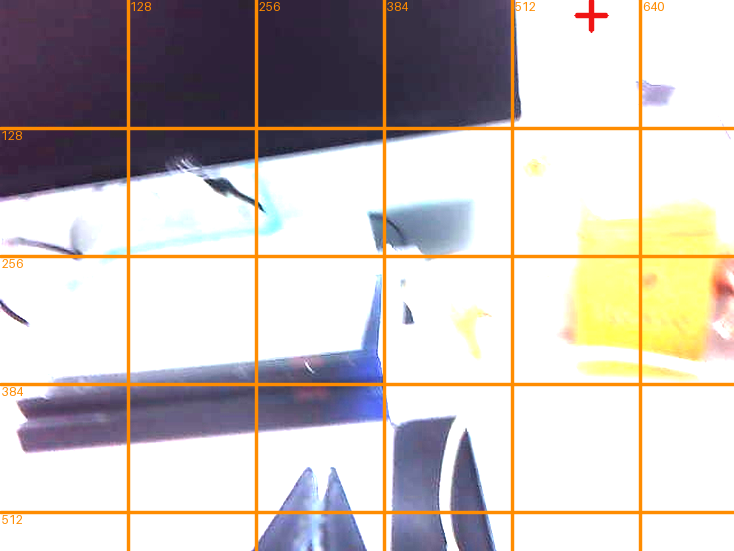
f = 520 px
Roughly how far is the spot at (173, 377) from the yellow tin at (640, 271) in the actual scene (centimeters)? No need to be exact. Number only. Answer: 34
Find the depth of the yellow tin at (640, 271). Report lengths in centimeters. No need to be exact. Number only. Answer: 35
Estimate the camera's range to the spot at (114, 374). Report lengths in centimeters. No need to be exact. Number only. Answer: 41
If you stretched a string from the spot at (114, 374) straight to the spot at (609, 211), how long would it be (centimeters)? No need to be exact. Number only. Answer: 38
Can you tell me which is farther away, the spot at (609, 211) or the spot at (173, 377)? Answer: spot at (173, 377)
